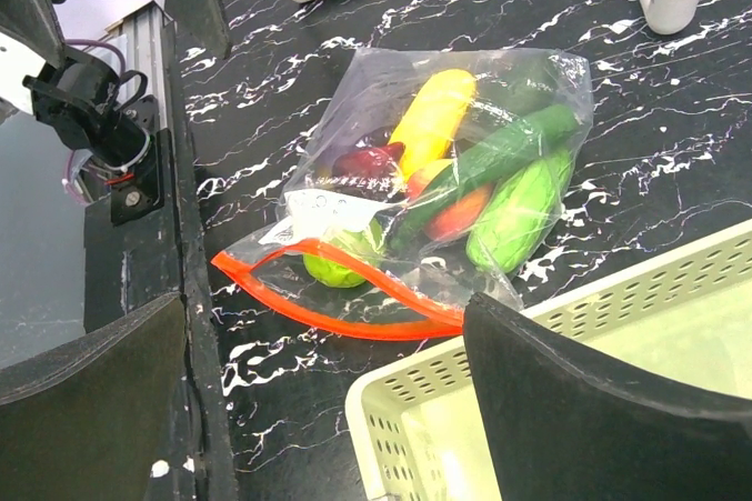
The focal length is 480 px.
fingertips to the bag at pixel (418, 212) under 8 cm? Answer yes or no.
No.
how far do I still have to push forward to be even with the green round fruit at pixel (359, 242)
Give it in cm.
12.3
The green round fruit at pixel (359, 242) sits on which side of the fingers, left or right?
right
